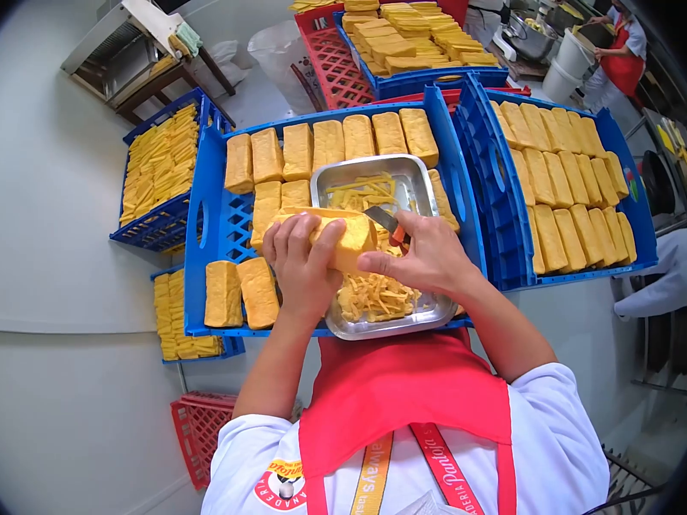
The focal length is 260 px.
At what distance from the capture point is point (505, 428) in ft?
0.572

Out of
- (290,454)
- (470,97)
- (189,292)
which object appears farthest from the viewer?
(470,97)

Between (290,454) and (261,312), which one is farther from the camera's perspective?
(261,312)

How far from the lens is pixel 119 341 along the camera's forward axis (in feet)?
3.409

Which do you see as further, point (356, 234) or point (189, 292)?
point (189, 292)

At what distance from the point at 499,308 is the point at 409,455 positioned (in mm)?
192

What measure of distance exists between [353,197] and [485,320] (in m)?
0.309

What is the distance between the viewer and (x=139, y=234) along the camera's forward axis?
1.112m

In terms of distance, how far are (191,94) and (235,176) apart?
1.171 metres

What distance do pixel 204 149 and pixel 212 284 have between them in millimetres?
310

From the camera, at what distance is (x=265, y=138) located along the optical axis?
53.8cm

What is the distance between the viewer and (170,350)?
1.186 m

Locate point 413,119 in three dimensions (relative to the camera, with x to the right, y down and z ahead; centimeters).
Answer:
(15.6, -30.2, 50.6)

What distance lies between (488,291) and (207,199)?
0.559 meters

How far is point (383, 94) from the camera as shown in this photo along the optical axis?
677 mm

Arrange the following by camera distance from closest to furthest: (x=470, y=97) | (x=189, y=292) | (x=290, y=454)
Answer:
1. (x=290, y=454)
2. (x=189, y=292)
3. (x=470, y=97)

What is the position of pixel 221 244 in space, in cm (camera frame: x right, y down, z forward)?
(-28.6, -3.2, 57.4)

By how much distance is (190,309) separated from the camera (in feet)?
1.446

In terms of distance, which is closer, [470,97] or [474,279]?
[474,279]

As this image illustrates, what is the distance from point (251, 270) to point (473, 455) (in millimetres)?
475

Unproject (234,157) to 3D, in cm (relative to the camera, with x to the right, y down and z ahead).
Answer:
(-24.9, -23.4, 54.1)

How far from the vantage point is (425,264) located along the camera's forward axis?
273 millimetres

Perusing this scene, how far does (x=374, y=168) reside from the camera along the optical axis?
51.0 cm
